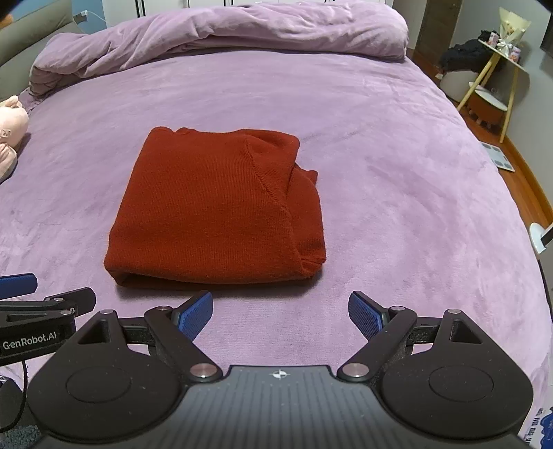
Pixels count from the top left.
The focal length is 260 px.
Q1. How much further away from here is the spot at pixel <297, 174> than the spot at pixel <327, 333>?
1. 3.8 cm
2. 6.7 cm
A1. 2

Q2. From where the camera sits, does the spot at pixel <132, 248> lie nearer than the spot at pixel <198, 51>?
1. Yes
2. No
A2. 1

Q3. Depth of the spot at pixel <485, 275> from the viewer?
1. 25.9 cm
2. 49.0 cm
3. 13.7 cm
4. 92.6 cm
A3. 1

